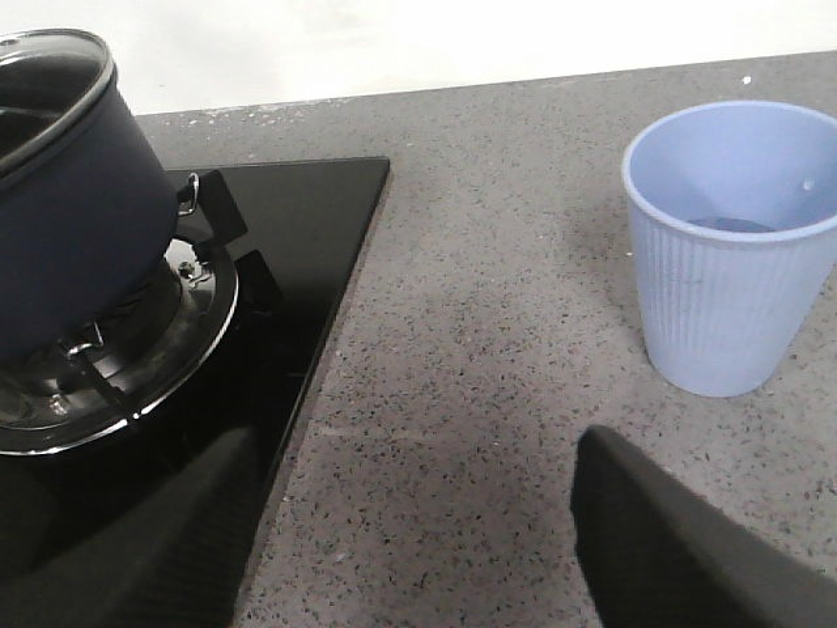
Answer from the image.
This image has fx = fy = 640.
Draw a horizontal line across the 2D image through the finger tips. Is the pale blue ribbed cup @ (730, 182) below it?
No.
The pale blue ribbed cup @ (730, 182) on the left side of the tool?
No.
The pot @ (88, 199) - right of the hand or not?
No.
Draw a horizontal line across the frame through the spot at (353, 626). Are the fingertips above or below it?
Above.
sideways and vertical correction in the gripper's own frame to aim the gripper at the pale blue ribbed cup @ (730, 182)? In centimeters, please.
12.8 cm right; 2.1 cm up.
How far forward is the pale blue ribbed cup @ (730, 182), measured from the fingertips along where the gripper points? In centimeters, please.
Around 17.5 cm.
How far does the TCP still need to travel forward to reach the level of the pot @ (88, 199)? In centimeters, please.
Around 18.2 cm.
